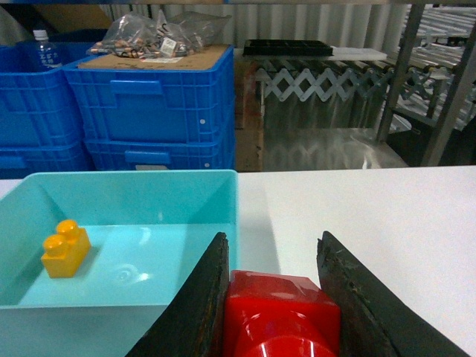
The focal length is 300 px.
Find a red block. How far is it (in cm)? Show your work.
Location: (280, 316)
Edge pixels: (224, 313), (340, 313)
Size in the image = 340 - 224 = 116 px
Physical size ≈ 3.0 cm
Depth = focal length × physical size / size in the image = 300 × 3.0 / 116 = 7.8 cm
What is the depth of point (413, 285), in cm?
40.7
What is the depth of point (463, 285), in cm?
40.7
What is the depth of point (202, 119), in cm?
63.8
